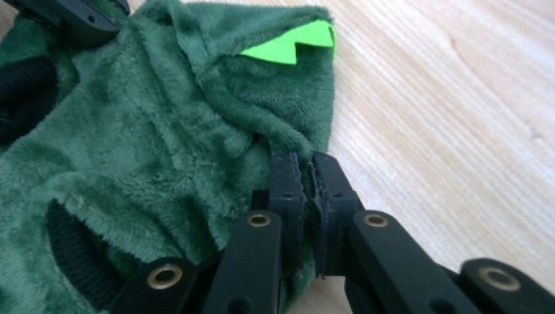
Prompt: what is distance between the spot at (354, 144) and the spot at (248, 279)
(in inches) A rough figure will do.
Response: 3 in

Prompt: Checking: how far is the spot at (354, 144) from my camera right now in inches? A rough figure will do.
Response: 5 in

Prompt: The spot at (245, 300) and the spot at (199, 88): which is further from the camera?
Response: The spot at (199, 88)

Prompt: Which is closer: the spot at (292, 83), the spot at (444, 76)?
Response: The spot at (292, 83)

